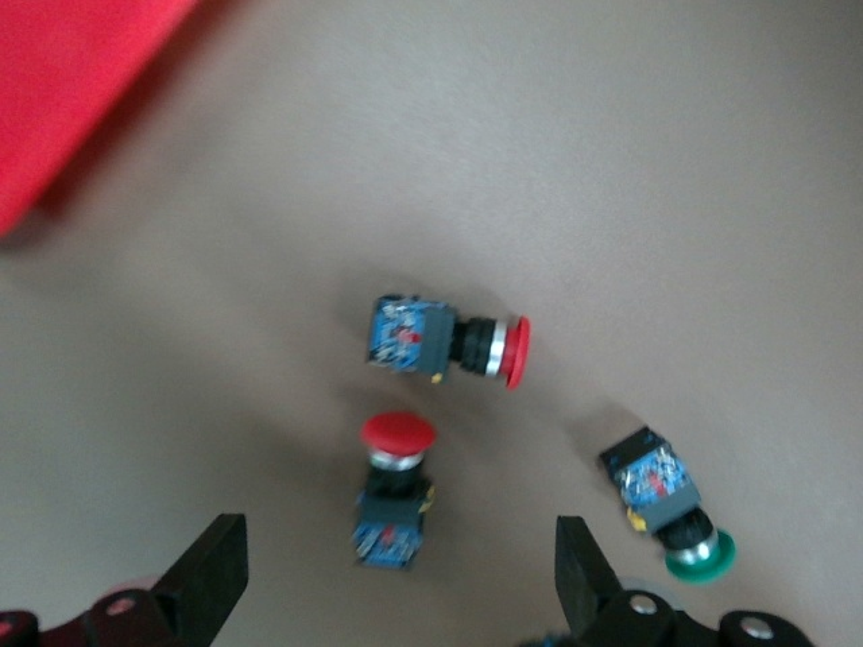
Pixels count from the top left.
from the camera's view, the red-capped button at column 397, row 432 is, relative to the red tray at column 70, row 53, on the right.
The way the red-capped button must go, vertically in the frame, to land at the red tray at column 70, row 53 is up.
